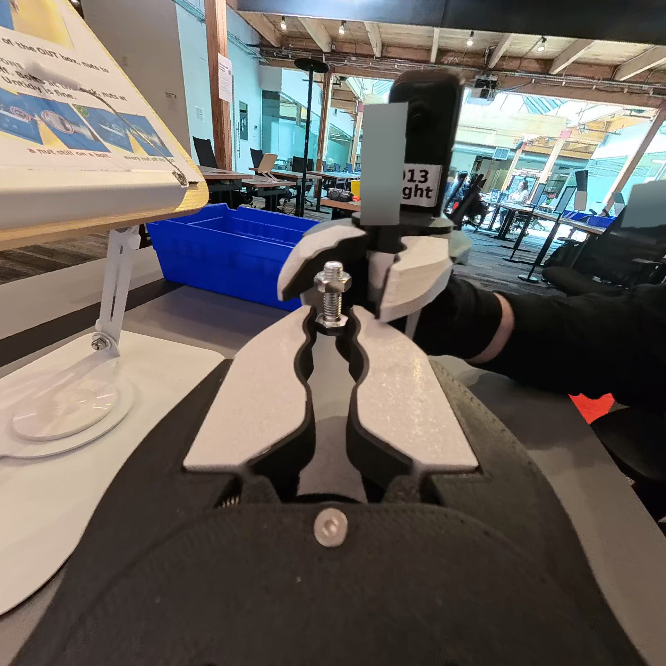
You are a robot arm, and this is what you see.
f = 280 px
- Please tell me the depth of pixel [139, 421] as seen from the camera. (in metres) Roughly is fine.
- From the lens, pixel [139, 421] is about 0.23m away.
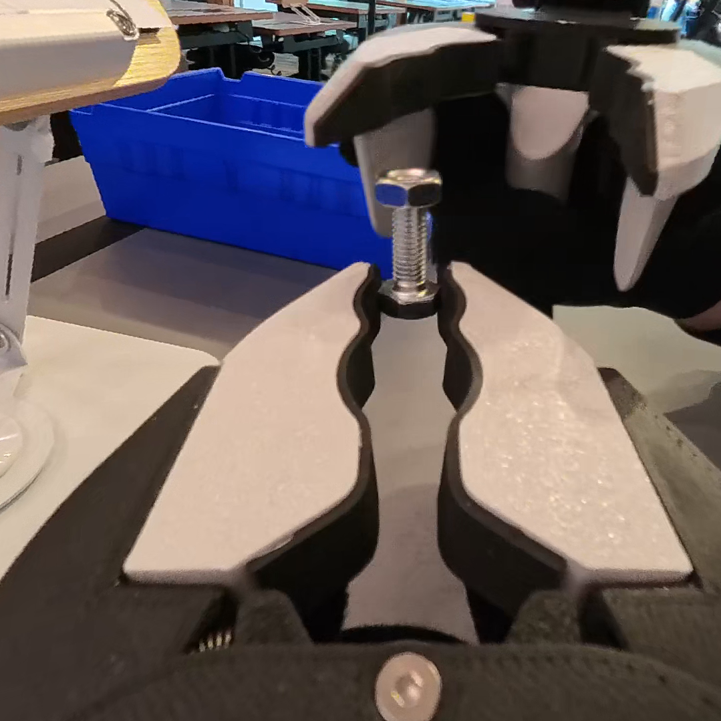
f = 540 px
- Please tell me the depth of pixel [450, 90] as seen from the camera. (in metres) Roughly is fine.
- From the lens, pixel [450, 90] is about 0.15m away.
